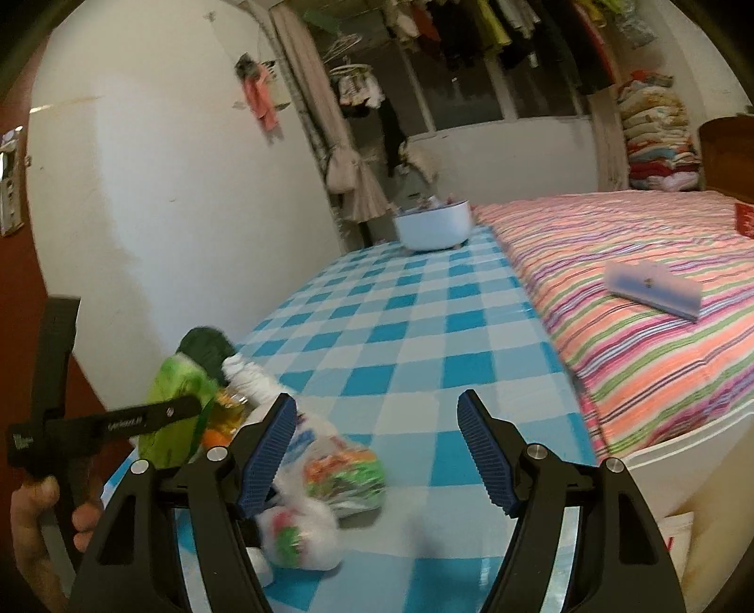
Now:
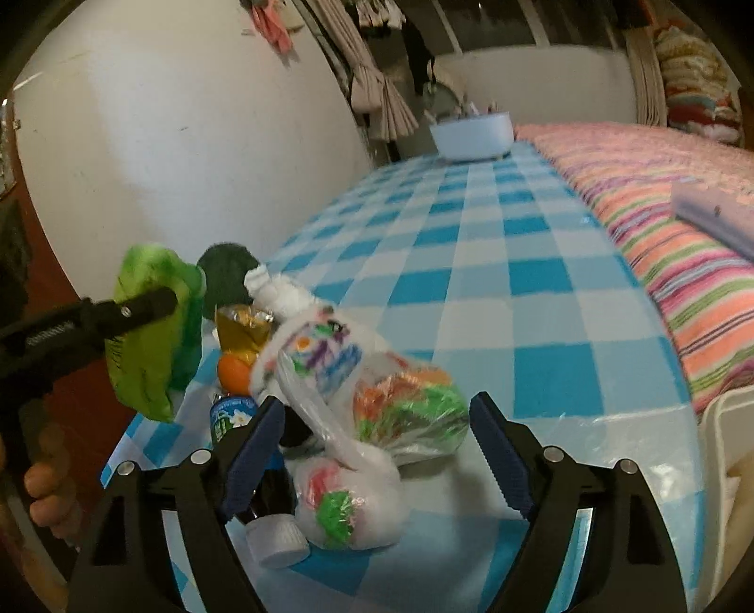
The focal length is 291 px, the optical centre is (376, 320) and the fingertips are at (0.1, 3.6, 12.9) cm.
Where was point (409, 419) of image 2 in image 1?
[343, 484]
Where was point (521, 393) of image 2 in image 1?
[437, 468]
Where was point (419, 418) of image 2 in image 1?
[350, 483]
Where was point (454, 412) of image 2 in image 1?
[375, 480]
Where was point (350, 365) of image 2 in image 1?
[304, 445]
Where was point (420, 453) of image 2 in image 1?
[351, 507]
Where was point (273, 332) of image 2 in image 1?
[247, 413]
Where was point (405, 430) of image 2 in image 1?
[340, 491]
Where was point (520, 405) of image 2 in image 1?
[435, 477]
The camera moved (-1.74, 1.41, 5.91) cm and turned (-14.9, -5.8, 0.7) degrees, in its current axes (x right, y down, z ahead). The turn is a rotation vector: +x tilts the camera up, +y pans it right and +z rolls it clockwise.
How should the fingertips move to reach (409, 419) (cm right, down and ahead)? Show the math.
Match in image 1: (343, 484)
Lens distortion: too large to triangulate
Depth by eye ≈ 11.8 cm
Right of the camera ≈ 1.4 cm
Down from the camera ≈ 4.2 cm
Offset = (right, down, depth) − fingertips = (1.4, 4.2, 11.8) − (0.1, 3.6, 12.9) = (1.3, 0.6, -1.1) cm
Between the fingers? yes
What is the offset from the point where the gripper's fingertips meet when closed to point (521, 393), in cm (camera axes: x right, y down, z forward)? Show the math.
Match in image 1: (437, 468)
Lens distortion: too large to triangulate
Depth by eye ≈ 15.0 cm
Right of the camera ≈ 8.4 cm
Down from the camera ≈ 4.2 cm
Offset = (right, down, depth) − fingertips = (8.4, 4.2, 15.0) − (0.1, 3.6, 12.9) = (8.3, 0.6, 2.1) cm
Between the fingers? no
